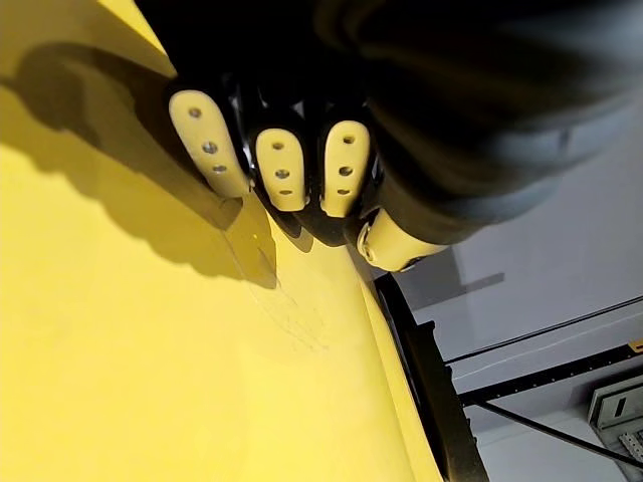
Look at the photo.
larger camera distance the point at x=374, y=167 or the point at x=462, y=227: point at x=374, y=167
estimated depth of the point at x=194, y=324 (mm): 68
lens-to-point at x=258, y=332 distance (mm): 92
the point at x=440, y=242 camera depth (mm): 78
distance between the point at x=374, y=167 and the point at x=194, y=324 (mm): 64
